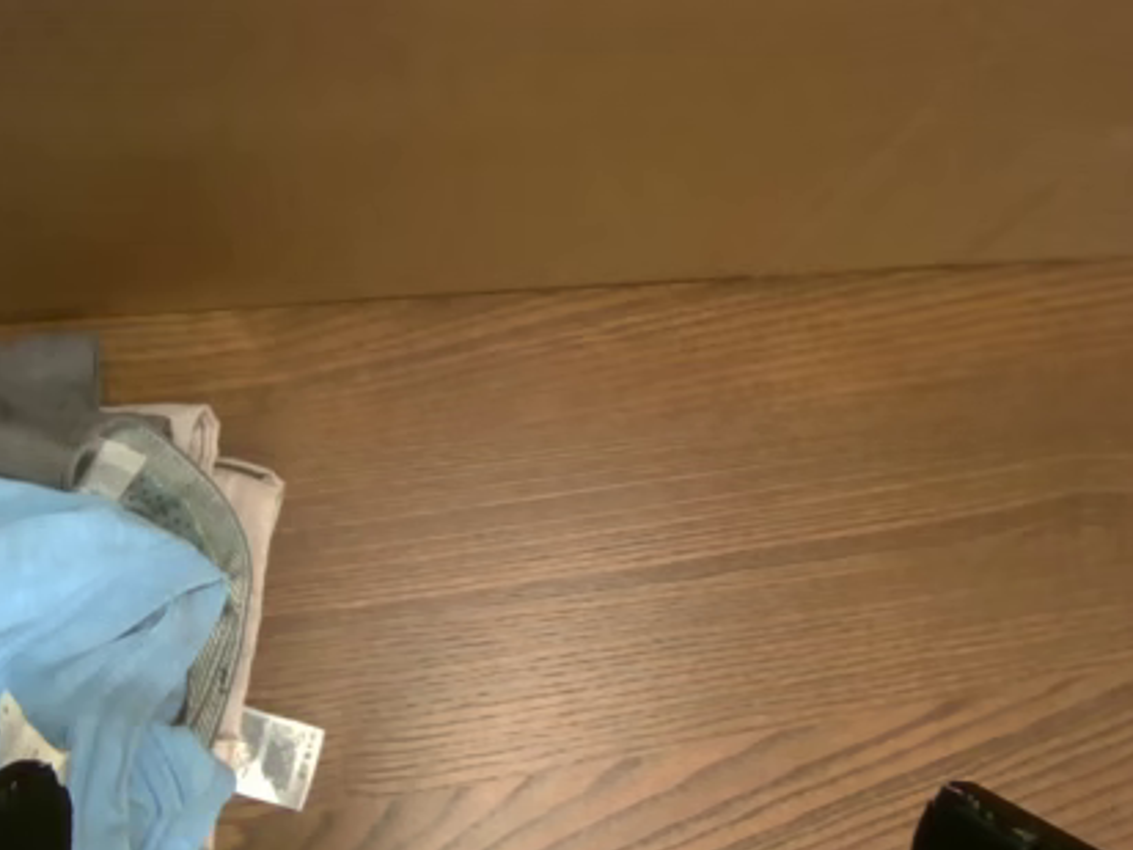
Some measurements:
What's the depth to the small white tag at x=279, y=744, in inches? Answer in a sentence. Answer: The range from the camera to the small white tag at x=279, y=744 is 15.7 in.
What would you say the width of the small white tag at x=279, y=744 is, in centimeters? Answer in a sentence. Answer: The width of the small white tag at x=279, y=744 is 3.8 cm.
